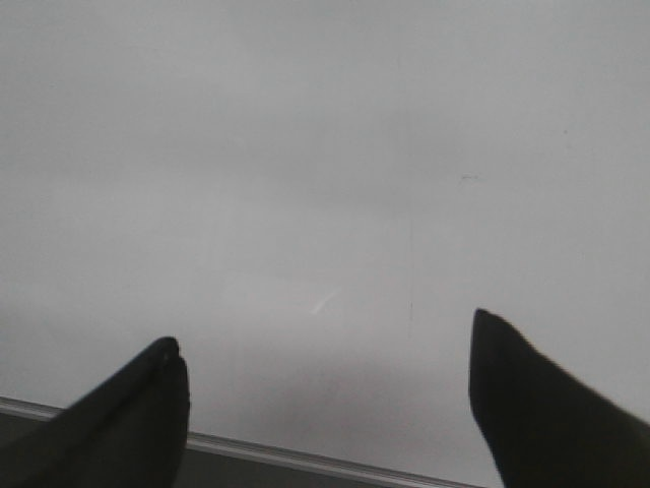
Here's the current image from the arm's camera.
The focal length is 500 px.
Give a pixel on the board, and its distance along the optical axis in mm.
(x=306, y=153), 292 mm
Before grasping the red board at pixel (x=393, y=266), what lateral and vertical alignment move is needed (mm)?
can't see any red board
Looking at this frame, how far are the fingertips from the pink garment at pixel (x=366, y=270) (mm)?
not in this picture
